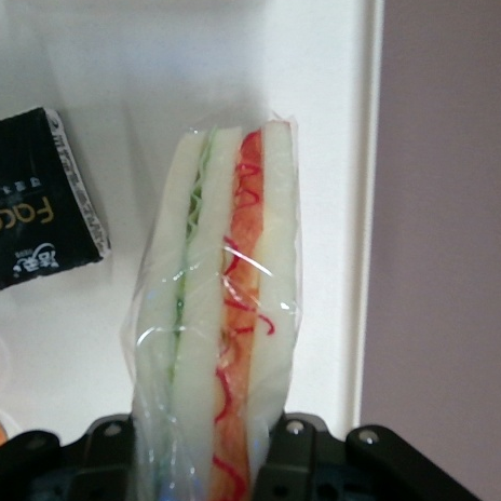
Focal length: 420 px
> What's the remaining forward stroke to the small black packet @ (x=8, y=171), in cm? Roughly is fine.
3cm
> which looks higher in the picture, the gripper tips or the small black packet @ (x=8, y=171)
the small black packet @ (x=8, y=171)
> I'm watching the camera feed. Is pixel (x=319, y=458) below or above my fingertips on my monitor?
below
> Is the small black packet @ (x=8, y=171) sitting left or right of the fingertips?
left
